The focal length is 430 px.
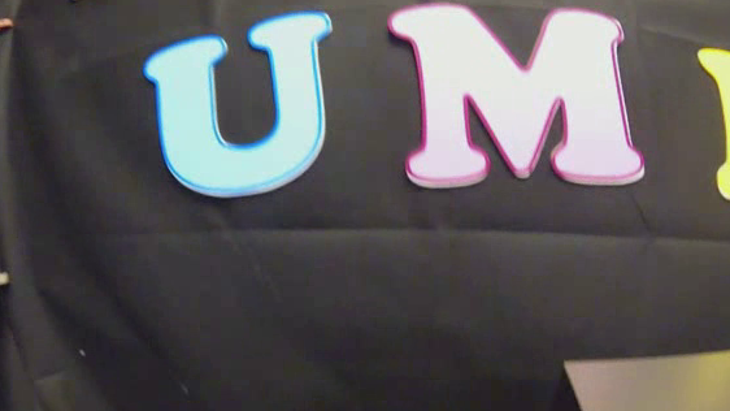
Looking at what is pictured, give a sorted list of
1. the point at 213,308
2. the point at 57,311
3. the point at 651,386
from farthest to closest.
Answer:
the point at 57,311 → the point at 213,308 → the point at 651,386

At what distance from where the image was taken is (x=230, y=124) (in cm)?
63.8

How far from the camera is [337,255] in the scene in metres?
0.63

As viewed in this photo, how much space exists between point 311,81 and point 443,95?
0.632 ft

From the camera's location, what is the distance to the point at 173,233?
0.67 meters

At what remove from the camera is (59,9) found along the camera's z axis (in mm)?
678

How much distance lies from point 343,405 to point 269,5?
0.77 meters

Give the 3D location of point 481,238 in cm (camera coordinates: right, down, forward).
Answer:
(16.7, 5.0, 59.4)

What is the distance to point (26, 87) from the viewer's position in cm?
70.6

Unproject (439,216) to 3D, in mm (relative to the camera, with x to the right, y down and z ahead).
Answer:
(106, 16, 602)

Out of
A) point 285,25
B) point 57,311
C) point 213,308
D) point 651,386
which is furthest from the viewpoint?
point 57,311

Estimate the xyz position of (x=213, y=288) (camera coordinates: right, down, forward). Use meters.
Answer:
(-0.253, 0.152, 0.666)

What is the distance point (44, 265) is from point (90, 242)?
0.18m

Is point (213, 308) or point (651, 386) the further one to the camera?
point (213, 308)

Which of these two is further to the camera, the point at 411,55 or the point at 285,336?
the point at 285,336

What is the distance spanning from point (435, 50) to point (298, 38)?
0.20m

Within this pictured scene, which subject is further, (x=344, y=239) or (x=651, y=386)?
(x=344, y=239)

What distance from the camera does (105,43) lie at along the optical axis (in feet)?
2.17

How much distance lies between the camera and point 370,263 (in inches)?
24.50

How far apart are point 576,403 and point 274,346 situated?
1.778 feet

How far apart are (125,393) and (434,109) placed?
878 millimetres

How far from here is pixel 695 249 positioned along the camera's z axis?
21.05 inches

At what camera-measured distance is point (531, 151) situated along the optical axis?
1.884 feet
